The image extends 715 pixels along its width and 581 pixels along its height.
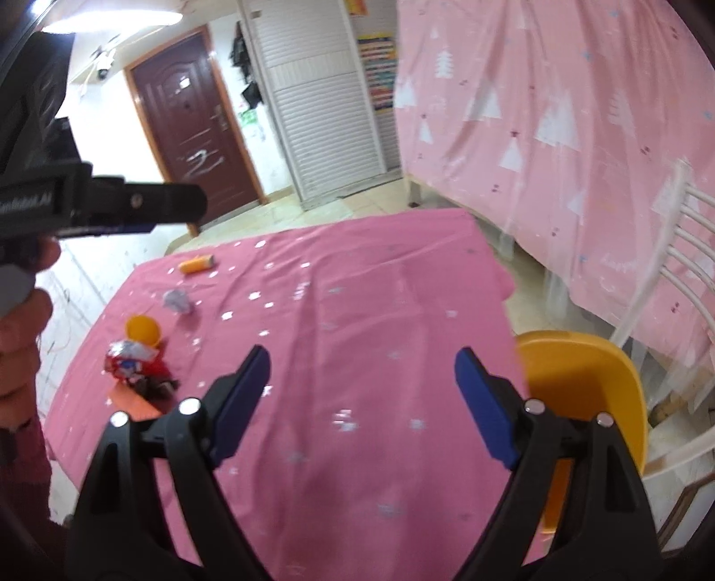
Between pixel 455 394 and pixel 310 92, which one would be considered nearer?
pixel 455 394

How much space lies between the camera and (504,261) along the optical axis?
49.35 inches

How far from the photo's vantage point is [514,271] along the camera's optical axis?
47.08 inches

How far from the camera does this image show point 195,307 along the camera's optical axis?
10.22 inches

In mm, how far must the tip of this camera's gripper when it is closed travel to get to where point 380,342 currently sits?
56

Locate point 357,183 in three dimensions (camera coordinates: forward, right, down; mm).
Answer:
(2236, -47, -837)

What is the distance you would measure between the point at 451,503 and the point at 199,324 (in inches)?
10.11

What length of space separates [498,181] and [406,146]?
2.444 feet

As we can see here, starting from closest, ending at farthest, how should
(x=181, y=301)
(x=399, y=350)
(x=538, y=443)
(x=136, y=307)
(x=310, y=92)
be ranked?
(x=538, y=443) < (x=399, y=350) < (x=181, y=301) < (x=136, y=307) < (x=310, y=92)

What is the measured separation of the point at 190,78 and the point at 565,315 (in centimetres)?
320.5

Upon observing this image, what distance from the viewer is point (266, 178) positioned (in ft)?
8.157

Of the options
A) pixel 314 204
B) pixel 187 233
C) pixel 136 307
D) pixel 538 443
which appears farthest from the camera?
pixel 187 233

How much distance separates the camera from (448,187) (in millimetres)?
1350

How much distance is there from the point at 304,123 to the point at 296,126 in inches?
2.26

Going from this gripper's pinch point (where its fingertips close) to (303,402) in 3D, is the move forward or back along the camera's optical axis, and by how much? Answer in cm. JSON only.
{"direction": "forward", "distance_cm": 3.0}

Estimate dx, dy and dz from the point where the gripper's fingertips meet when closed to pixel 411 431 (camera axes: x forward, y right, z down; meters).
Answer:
(0.003, 0.026, 0.045)

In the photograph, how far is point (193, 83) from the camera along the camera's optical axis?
1.679 meters

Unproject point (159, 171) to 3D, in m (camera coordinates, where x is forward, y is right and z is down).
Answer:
(1.971, -1.969, -1.069)

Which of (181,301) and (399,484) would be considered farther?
(181,301)

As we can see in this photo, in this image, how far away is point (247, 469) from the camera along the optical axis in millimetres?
126

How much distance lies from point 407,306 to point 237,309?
6.20 inches

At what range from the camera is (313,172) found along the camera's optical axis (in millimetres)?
2052

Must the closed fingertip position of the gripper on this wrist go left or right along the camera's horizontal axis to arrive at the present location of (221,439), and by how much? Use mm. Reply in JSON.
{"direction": "left", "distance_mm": 43}

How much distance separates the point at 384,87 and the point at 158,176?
2254 millimetres

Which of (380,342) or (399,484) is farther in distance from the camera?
(380,342)

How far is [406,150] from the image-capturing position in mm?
1589

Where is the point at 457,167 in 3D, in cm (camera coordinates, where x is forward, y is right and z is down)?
(122.9, 47.0, -56.8)
